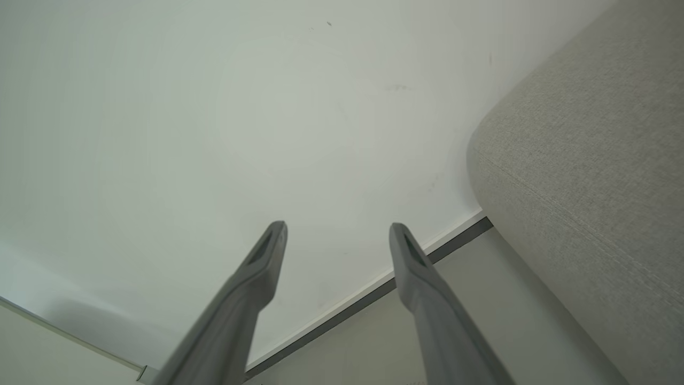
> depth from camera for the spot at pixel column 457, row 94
Roughly 50.7 centimeters.
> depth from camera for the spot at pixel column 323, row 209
Roughly 64.2 centimeters.
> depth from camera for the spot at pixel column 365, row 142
Roughly 55.6 centimeters.
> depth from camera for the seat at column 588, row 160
Roughly 22.1 centimeters.
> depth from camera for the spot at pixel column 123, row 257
Roughly 71.5 centimeters.
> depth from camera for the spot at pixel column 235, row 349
Roughly 6.5 centimeters.
